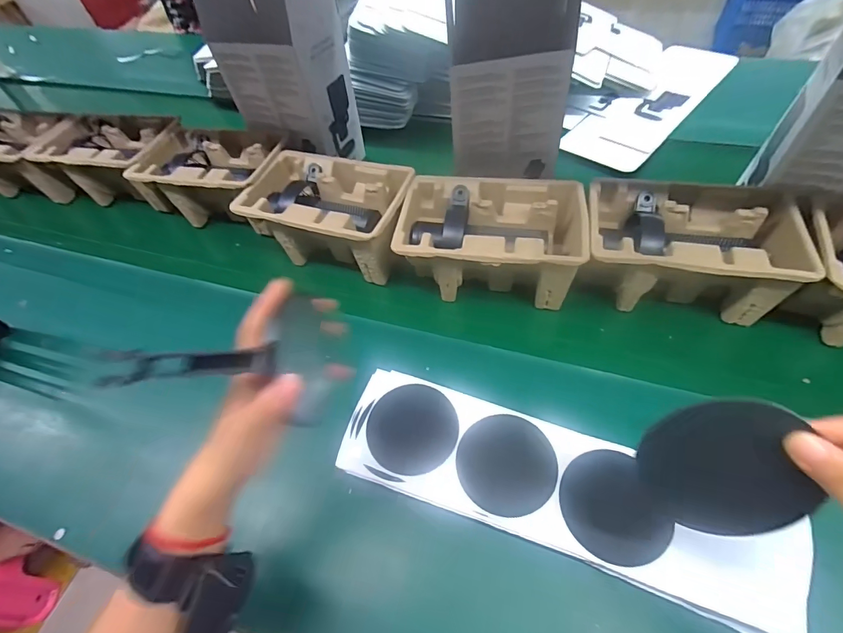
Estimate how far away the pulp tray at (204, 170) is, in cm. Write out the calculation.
Edges: (123, 174), (261, 174)
Actual size ≈ 23.3 cm
Size in pixels = 261 - 123 = 138 px
Focal length ≈ 410 px
Distance from the camera = focal length × actual size / size in pixels = 410 × 23.3 / 138 = 69.2 cm
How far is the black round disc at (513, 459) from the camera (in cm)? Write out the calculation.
Edges: (507, 414), (507, 517)
Actual size ≈ 10.1 cm
Size in pixels = 517 - 414 = 103 px
Distance from the camera = focal length × actual size / size in pixels = 410 × 10.1 / 103 = 40.2 cm
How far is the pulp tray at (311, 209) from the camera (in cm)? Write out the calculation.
Edges: (231, 203), (391, 241)
Actual size ≈ 24.5 cm
Size in pixels = √((391 - 231)² + (241 - 203)²) = 164 px
Distance from the camera = focal length × actual size / size in pixels = 410 × 24.5 / 164 = 61.2 cm
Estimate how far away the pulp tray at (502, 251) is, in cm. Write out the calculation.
Edges: (390, 245), (590, 252)
Actual size ≈ 26.9 cm
Size in pixels = √((590 - 390)² + (252 - 245)²) = 200 px
Distance from the camera = focal length × actual size / size in pixels = 410 × 26.9 / 200 = 55.1 cm
